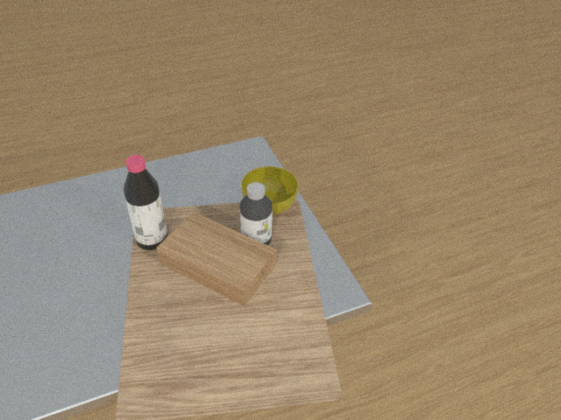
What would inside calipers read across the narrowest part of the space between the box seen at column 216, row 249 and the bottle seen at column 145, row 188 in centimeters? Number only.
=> 2.2
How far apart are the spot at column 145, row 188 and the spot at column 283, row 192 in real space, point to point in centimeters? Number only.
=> 29.9
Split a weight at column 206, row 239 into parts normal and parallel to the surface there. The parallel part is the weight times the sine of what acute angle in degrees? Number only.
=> 0
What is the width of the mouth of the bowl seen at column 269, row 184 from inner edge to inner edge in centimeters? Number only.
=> 10.7
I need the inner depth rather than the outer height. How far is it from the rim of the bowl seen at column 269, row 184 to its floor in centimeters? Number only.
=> 4.8
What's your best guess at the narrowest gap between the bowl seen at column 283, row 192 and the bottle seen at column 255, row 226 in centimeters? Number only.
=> 1.1
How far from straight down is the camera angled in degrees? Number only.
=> 46
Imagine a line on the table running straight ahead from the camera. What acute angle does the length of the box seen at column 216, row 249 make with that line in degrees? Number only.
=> 61
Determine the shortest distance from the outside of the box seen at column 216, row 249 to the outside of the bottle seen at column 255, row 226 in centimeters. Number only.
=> 0.8
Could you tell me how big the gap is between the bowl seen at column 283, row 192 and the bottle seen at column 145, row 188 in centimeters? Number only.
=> 15.2
